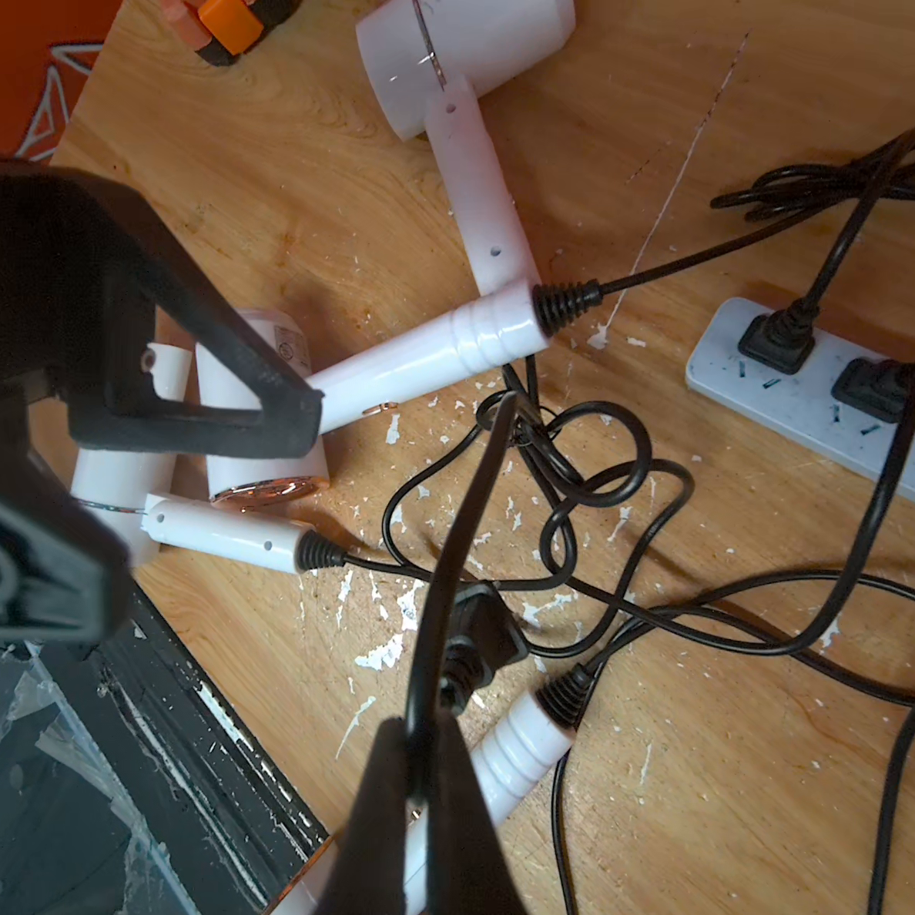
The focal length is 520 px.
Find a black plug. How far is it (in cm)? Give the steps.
Pixel: (776, 341)
Edges: (757, 317), (811, 352)
Span in pixels = √((811 - 757)² + (352 - 317)²) = 64 px
Physical span ≈ 2.8 cm
Depth = focal length · physical span / span in pixels = 520 · 2.8 / 64 = 22.8 cm
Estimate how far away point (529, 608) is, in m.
0.308
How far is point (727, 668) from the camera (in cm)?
26.7
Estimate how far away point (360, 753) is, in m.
0.343
